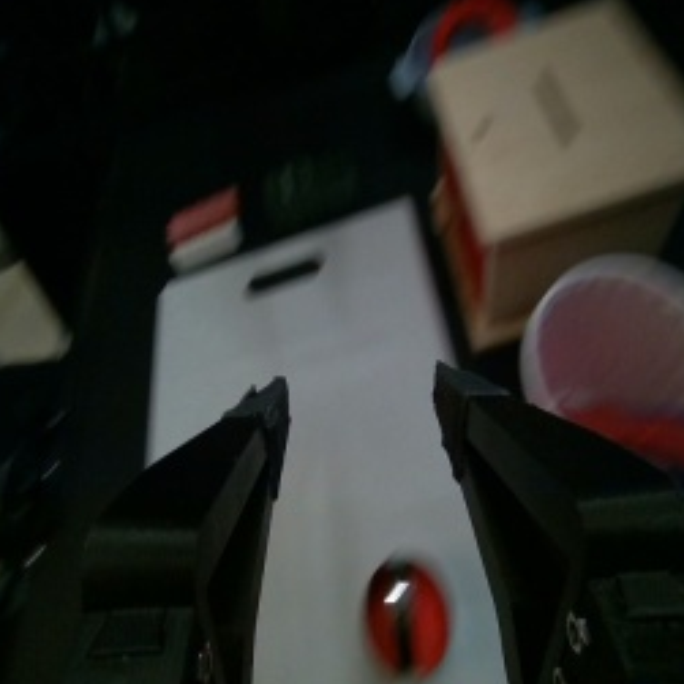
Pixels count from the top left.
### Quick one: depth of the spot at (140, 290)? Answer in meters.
Approximately 0.465m.

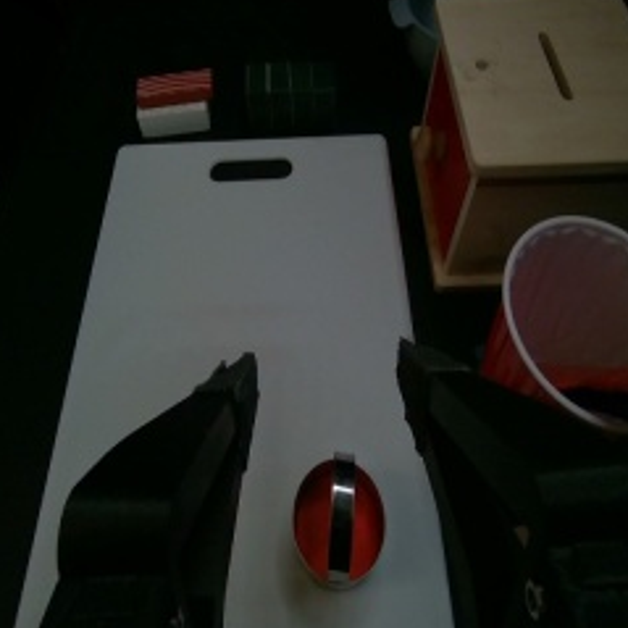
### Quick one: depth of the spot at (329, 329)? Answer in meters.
Approximately 0.326m.

